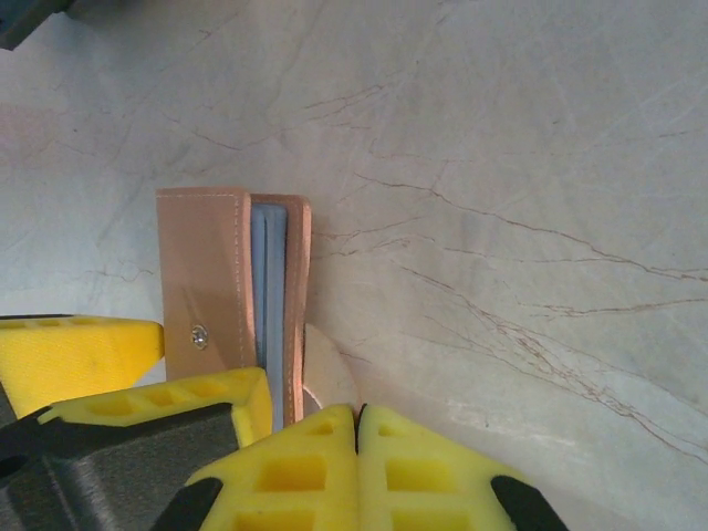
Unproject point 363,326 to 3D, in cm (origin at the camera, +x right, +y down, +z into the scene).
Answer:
(0.5, 2.0, 14.2)

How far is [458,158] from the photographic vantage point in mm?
118

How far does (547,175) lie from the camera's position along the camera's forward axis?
4.15 inches

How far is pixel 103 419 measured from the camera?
9.2cm

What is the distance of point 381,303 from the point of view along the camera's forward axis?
0.452 feet

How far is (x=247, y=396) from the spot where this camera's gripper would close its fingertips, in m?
0.035

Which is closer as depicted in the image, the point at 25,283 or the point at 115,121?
the point at 115,121

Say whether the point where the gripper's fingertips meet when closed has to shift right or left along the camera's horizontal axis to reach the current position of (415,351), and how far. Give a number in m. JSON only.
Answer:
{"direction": "right", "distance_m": 0.019}

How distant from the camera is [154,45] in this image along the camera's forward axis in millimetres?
200

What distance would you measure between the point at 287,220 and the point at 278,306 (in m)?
0.027

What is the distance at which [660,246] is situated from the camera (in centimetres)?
9.3

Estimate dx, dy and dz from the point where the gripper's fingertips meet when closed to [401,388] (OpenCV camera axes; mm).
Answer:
(15, 3, 43)

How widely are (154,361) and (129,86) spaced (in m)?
0.136

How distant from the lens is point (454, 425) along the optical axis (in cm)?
12.6

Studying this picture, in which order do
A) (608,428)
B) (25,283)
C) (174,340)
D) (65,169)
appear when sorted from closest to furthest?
(608,428) < (174,340) < (65,169) < (25,283)

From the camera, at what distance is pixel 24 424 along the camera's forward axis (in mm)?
90

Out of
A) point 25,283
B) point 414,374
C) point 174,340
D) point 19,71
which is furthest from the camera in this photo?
point 25,283

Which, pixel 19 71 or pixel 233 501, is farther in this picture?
pixel 19 71

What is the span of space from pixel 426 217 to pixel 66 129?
24.8 centimetres

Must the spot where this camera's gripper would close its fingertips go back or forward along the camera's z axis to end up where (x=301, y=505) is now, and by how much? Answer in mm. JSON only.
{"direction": "back", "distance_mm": 35}

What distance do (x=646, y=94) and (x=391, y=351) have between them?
93mm

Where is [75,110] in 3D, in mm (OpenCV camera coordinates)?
(-161, -93, 254)

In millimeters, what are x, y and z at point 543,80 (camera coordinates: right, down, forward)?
(47, -45, 104)

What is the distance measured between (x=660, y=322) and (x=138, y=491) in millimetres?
116

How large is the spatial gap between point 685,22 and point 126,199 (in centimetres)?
23.2

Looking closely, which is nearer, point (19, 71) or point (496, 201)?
point (496, 201)

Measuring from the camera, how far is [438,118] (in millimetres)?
121
